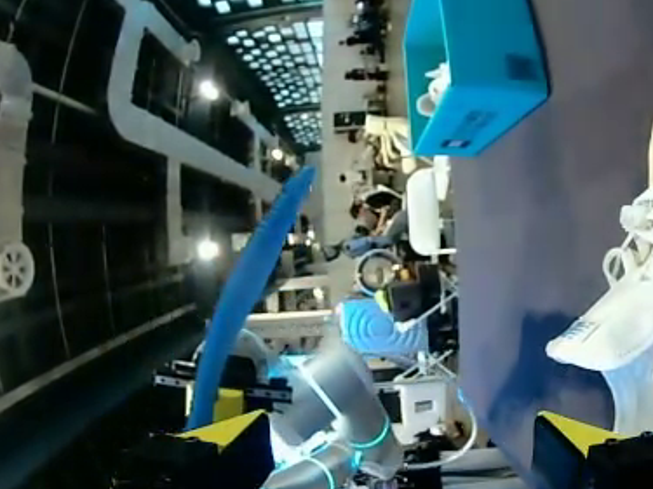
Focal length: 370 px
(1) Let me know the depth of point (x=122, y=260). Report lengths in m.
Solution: Roughly 4.91 meters.
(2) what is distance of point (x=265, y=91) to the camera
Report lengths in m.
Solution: Roughly 8.01 meters.
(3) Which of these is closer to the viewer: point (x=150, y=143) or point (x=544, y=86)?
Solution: Point (x=544, y=86).
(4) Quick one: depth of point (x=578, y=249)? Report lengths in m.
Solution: Roughly 0.36 meters.
